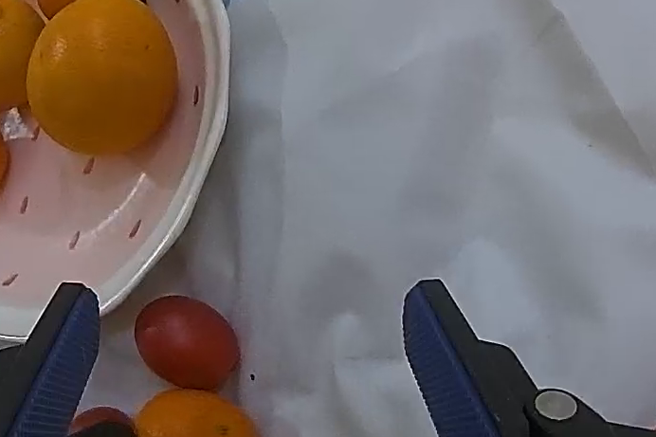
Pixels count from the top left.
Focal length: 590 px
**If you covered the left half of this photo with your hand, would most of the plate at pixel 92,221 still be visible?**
No.

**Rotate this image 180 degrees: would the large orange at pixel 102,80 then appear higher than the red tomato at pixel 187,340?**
No.

